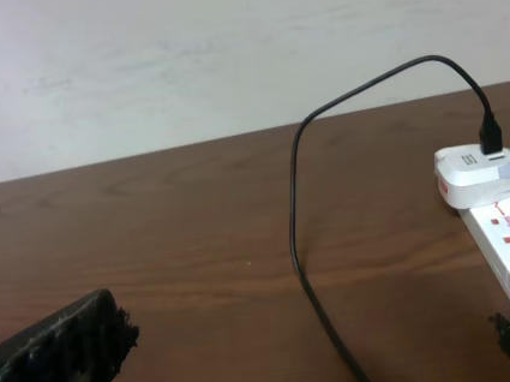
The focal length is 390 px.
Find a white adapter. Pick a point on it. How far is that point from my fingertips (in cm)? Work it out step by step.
Where the fingertips would meet: at (303, 320), depth ≈ 9.5 cm
White adapter: at (480, 178), depth ≈ 31.6 cm
Forward = object depth - fingertip depth = 31.6 - 9.5 = 22.1 cm
Right of the fingertips ≈ 14.3 cm
Down from the fingertips ≈ -3.4 cm
Distance = sqrt(forward^2 + right^2 + down^2) = sqrt(22.1^2 + 14.3^2 + (-3.4)^2) = 26.5 cm
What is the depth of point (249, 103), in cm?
61.0
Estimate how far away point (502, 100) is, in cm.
52.8
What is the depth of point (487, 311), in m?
0.266
